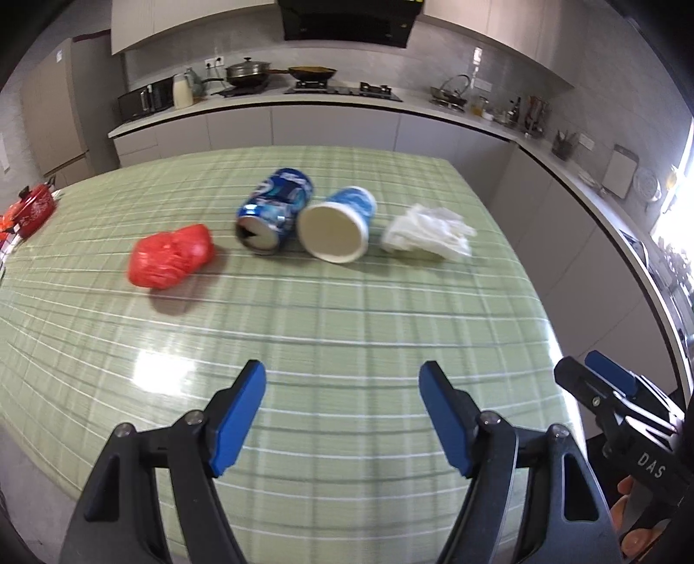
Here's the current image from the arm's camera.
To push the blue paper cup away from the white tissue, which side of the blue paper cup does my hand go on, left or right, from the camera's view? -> right
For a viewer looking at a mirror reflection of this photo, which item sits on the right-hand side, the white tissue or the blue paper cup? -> the blue paper cup
